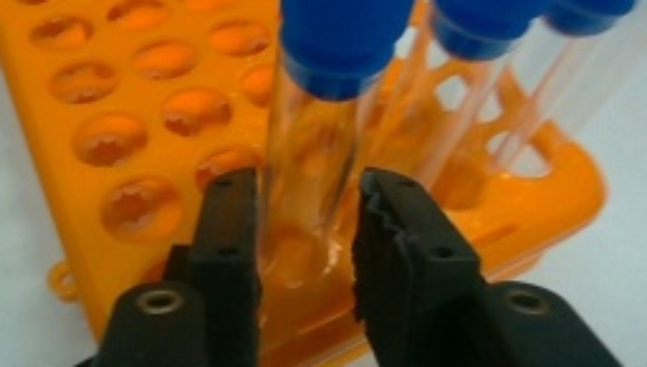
From the camera's point of view, is the spot at pixel (x=405, y=196) more than 200 millimeters away? Write 1 for yes and 0 for no. 0
how far is the spot at pixel (x=461, y=8) from the spot at pixel (x=562, y=355) in real life
Roughly is fine. 45 millimeters
How far away from the viewer does the spot at pixel (x=405, y=143) sit? Roughly is fine. 89 millimeters
Guess how far the spot at pixel (x=461, y=8) is from the lens. Roughly is fine. 77 millimeters
